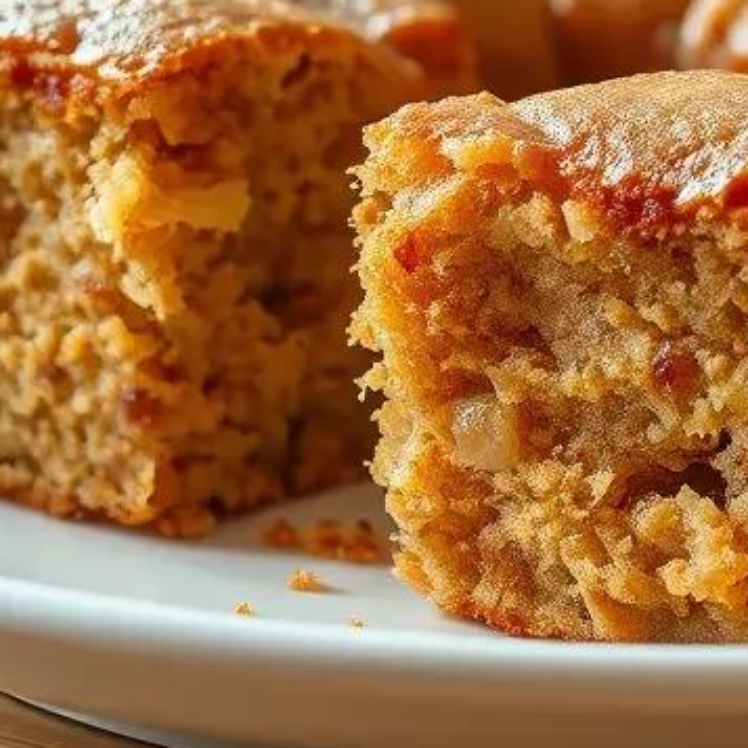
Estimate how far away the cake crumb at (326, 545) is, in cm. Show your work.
Edge pixels: (262, 536), (388, 545)
Physical size ≈ 4.0 cm
Size in pixels = sqrt((388 - 262)^2 + (545 - 536)^2) = 126 px
Focal length ≈ 2740 px
Depth = focal length * physical size / size in pixels = 2740 * 4.0 / 126 = 87.0 cm
